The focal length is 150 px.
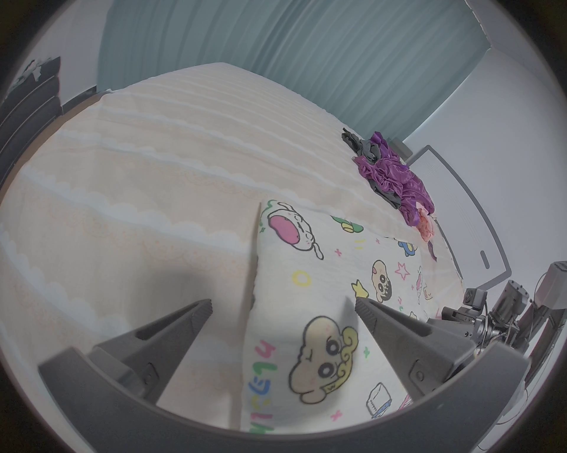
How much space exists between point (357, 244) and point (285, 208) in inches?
3.15

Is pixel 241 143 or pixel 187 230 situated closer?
pixel 187 230

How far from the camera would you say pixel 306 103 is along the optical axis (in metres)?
0.716

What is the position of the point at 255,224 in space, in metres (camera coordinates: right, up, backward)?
(-0.024, 0.002, -0.138)

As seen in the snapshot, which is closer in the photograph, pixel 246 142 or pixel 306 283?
pixel 306 283

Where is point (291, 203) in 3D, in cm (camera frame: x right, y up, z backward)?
(1.0, 2.7, -17.8)

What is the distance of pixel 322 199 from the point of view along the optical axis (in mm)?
213

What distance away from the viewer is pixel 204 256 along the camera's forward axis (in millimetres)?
102

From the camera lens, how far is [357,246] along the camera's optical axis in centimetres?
14.1

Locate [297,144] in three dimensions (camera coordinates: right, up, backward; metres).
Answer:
(0.031, 0.167, -0.287)

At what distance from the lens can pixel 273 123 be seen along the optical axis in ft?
0.961

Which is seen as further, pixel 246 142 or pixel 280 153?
pixel 280 153

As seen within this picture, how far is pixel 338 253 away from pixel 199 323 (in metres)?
0.113

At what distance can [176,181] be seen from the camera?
12.1cm

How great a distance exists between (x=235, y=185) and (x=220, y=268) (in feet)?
0.285

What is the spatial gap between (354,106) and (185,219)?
67.03 inches

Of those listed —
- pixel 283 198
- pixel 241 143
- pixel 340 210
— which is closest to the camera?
pixel 283 198

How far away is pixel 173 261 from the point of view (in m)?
0.089

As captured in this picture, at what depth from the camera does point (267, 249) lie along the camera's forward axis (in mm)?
101

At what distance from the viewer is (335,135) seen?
0.518 metres

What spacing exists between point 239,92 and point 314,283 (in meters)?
0.509

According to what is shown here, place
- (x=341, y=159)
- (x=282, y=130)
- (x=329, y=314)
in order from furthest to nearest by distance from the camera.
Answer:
(x=341, y=159) > (x=282, y=130) > (x=329, y=314)

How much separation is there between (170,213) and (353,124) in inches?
70.10
